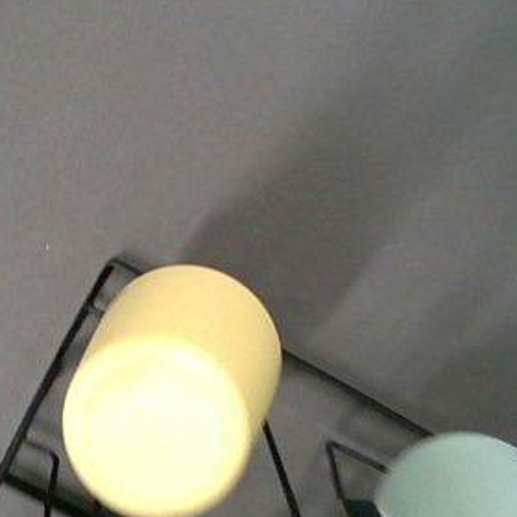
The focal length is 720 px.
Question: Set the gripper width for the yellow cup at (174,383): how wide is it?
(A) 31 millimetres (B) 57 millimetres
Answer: B

